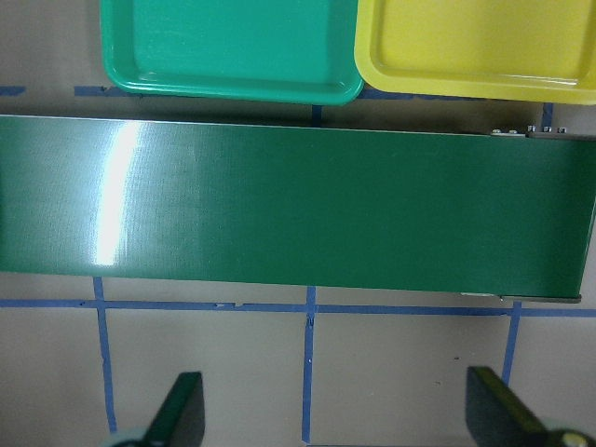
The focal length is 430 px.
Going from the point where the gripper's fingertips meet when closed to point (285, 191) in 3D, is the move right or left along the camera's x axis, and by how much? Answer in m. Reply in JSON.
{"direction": "left", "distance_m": 0.025}

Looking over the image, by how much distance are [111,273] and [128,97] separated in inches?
7.08

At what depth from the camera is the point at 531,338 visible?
50.7 centimetres

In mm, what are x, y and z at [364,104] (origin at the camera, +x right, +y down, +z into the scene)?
(66, -121, 443)

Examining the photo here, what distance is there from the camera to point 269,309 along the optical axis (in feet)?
1.65

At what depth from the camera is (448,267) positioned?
1.348 feet

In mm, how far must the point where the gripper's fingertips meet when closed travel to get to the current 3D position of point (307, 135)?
263

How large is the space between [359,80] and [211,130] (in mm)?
148

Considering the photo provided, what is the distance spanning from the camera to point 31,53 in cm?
43.5

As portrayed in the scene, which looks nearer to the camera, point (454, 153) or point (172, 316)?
point (454, 153)

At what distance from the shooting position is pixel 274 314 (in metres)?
0.50

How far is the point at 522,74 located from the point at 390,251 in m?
0.22

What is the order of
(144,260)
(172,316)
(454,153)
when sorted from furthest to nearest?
(172,316) → (144,260) → (454,153)

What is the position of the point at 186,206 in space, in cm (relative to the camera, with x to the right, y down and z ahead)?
(-10.5, -1.6, 40.2)

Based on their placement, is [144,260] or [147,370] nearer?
[144,260]

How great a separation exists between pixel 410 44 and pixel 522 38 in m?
0.11

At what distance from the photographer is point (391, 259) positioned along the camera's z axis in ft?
1.34

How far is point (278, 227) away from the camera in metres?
0.41

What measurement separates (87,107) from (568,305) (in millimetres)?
573

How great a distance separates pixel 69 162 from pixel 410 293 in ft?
1.24

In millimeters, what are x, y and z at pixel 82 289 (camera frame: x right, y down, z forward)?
(-251, 76, 500)

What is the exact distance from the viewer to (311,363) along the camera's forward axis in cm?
52.0

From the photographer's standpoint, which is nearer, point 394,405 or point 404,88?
point 404,88

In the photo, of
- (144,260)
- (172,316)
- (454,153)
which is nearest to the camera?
(454,153)

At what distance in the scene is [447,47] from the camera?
16.80 inches

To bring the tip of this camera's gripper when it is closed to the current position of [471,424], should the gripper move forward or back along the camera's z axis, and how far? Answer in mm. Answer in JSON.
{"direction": "back", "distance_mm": 20}

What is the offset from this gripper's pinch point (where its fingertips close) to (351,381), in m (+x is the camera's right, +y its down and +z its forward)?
(0.051, 0.134, 0.365)
